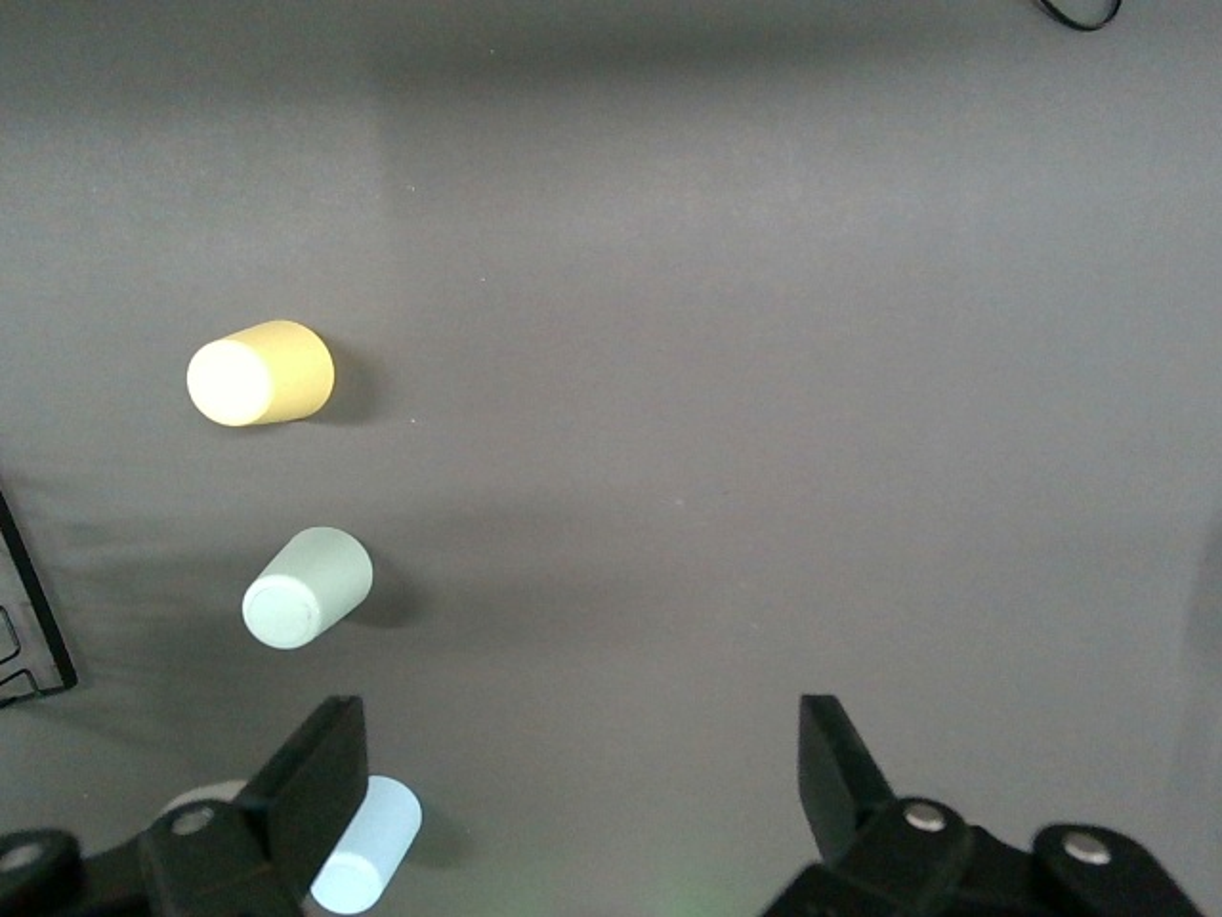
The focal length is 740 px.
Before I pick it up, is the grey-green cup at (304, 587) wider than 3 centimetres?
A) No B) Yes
B)
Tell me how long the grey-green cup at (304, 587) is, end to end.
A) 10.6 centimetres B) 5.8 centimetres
A)
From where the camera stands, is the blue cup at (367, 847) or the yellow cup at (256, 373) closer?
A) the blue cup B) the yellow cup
B)
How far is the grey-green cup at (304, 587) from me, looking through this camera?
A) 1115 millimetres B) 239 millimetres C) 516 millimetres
C)
